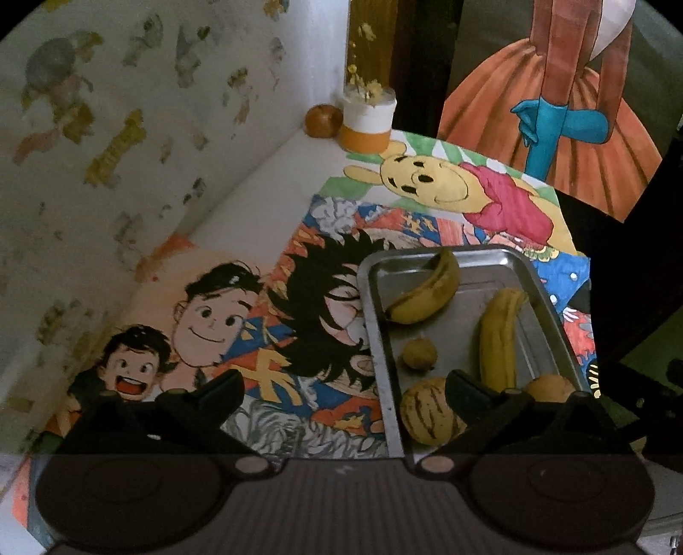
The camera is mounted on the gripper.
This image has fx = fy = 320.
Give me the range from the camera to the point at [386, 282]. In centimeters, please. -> ~32.1 centimeters
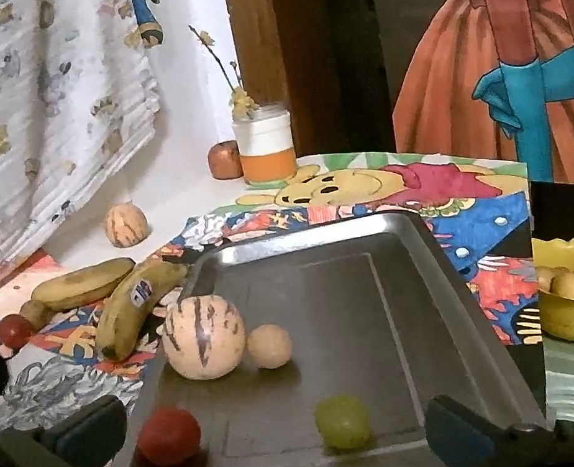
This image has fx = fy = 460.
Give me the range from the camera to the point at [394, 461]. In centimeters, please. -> ~18.8 centimeters
